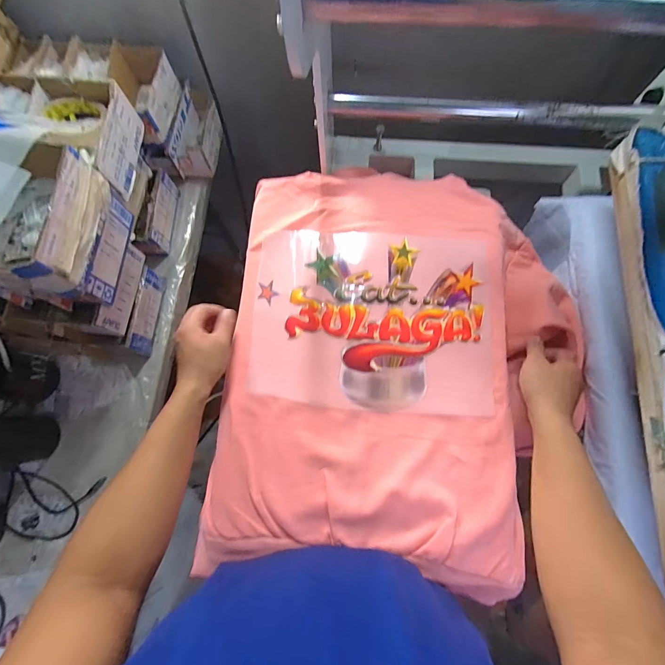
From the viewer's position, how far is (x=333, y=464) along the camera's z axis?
45.5 centimetres

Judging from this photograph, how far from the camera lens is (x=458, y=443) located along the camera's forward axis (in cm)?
45.1

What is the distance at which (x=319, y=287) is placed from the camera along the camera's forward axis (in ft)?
1.71

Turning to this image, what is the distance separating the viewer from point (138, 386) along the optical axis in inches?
24.47

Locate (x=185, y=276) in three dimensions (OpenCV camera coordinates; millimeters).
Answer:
(-306, -117, 694)

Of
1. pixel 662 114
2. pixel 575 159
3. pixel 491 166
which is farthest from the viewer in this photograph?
pixel 491 166

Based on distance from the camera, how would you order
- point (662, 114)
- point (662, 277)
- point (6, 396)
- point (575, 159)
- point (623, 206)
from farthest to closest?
point (575, 159)
point (6, 396)
point (662, 114)
point (623, 206)
point (662, 277)

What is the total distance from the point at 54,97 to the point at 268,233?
15.56 inches

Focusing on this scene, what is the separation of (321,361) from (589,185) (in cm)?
69.1

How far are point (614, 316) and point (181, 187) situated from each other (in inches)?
32.52

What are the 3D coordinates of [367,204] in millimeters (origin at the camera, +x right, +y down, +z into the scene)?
(58, -208, 543)

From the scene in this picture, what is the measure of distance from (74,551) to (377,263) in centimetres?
48.9

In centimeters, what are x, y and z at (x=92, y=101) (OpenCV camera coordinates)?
(-38.5, -37.0, 53.6)

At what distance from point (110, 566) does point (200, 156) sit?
690mm

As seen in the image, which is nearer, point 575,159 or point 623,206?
point 623,206

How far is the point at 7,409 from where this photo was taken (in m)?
0.61

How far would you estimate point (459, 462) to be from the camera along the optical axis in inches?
17.50

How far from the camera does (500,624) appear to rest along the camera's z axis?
1.16m

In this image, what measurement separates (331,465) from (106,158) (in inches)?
21.68

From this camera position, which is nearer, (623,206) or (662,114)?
(623,206)

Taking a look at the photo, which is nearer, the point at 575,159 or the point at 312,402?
the point at 312,402

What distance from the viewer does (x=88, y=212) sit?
406 millimetres

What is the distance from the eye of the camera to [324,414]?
1.545ft
